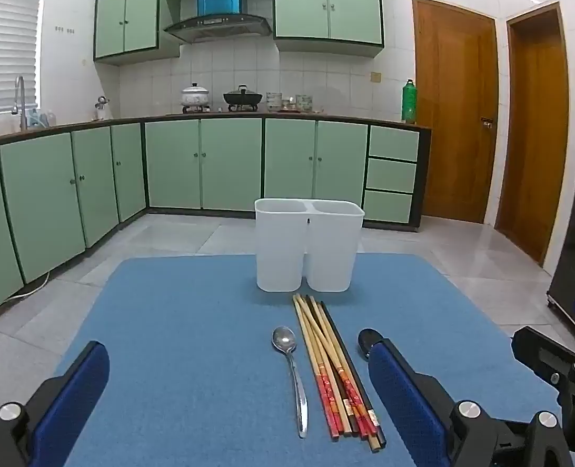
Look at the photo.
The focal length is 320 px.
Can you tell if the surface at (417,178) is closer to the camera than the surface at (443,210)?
Yes.
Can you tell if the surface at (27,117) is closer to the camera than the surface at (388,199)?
Yes.
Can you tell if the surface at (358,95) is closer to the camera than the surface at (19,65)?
No.
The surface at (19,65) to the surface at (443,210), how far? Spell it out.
Three hundred fifty-two centimetres.
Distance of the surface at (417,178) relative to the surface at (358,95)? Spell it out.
Eighty-six centimetres.
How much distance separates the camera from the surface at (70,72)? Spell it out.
One hundred eighty-two centimetres.
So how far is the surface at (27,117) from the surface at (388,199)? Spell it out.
Two hundred fifty-two centimetres.
